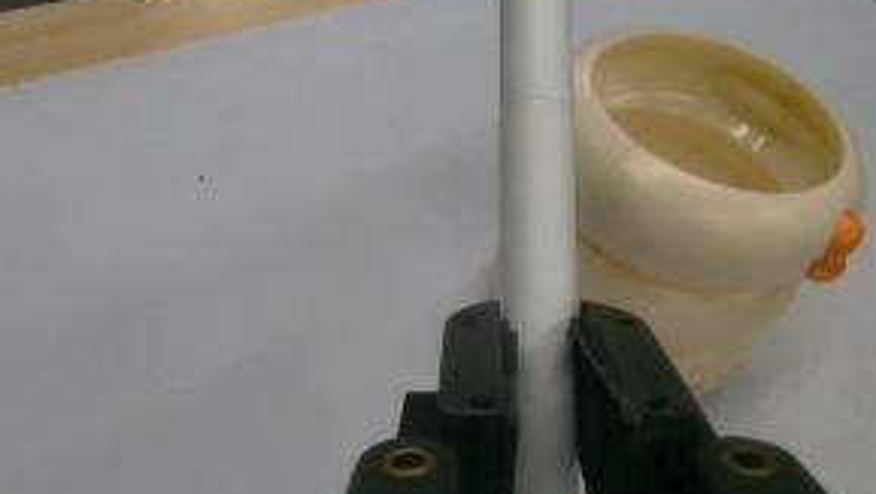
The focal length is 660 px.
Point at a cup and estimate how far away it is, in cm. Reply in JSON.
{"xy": [707, 216], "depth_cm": 17.0}
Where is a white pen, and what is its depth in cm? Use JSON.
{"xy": [538, 231], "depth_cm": 9.8}
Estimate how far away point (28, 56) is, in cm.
33.8
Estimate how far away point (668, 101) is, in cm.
23.3
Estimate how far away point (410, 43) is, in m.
0.365
